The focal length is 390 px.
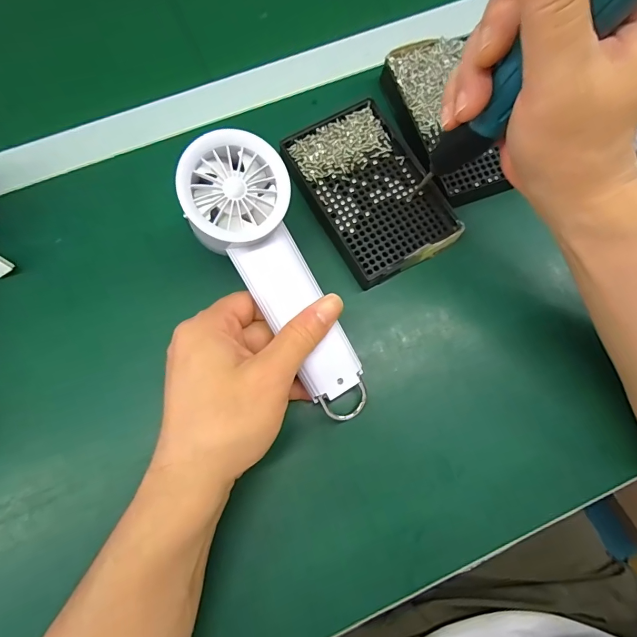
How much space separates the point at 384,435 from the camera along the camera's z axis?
282 mm

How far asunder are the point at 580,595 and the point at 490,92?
43.3cm

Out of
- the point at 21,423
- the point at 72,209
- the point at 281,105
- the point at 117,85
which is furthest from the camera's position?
the point at 117,85

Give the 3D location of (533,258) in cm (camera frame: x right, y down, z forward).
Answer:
(17.1, -4.8, 30.8)

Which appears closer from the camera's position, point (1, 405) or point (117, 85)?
point (1, 405)

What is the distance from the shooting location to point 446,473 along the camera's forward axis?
0.901 ft

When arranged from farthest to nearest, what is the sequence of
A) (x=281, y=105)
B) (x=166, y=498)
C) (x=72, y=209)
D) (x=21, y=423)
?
(x=281, y=105), (x=72, y=209), (x=21, y=423), (x=166, y=498)

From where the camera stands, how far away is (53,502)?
0.27m

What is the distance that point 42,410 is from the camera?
0.914ft

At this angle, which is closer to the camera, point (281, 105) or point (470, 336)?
point (470, 336)

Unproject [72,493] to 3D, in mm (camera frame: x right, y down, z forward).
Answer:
(-171, 122, 269)

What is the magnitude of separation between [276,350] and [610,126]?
191mm

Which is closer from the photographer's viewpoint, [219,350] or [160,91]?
[219,350]

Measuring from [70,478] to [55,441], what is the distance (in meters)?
0.03

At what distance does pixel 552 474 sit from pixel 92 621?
0.29 metres

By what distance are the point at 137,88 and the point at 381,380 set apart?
1.21 m

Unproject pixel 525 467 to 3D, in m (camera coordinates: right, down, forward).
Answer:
(0.148, 0.107, 0.277)

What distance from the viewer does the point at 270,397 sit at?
206mm

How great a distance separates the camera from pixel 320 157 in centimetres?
31.3

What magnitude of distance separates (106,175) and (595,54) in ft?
1.06

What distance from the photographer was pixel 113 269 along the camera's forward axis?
1.040ft

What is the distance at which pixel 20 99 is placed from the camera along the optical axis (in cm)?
93.1

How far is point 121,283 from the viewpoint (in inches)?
12.55
